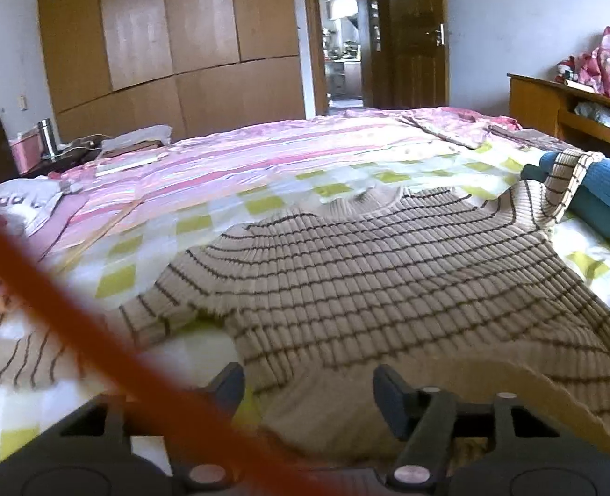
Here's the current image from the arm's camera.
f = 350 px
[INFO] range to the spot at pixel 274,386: 238 millimetres
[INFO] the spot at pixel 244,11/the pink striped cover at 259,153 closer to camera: the pink striped cover at 259,153
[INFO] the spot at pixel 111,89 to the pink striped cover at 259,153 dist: 1628 millimetres
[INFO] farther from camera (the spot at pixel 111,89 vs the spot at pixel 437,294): the spot at pixel 111,89
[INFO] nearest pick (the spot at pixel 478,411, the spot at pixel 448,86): the spot at pixel 478,411
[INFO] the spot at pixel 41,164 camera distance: 1129 millimetres
